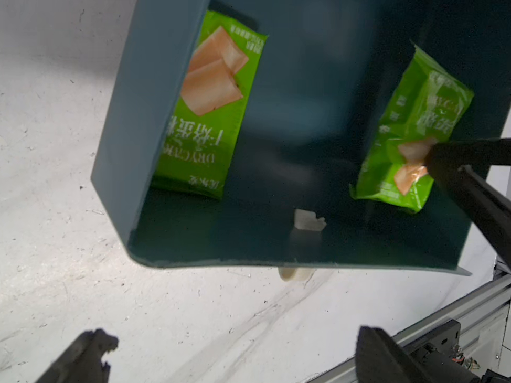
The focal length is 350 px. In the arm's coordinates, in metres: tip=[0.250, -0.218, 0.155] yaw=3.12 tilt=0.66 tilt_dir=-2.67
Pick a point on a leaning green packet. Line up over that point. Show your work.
Leaning green packet: pixel (210, 105)
Where the gripper would land: (85, 198)
Gap right in the picture ≈ 0.031 m
Gap up in the picture ≈ 0.056 m
Picture right, in the arm's axes = (cos(yaw), sin(yaw)) = (cos(3.12), sin(3.12)) = (-1.000, 0.022)
Picture up, in the arm's axes = (-sin(yaw), cos(yaw)) = (-0.022, -1.000)
Move = gap right * picture right + gap up * picture up = 0.031 * (-1.000, 0.022) + 0.056 * (-0.022, -1.000) = (-0.032, -0.055) m
Target = tip + move = (0.250, -0.218) + (-0.032, -0.055) = (0.218, -0.273) m
Distance to move = sqrt((-0.032)^2 + (-0.055)^2) = 0.064 m
Already lined up (within 0.02 m)? 0.064 >= 0.02, so no
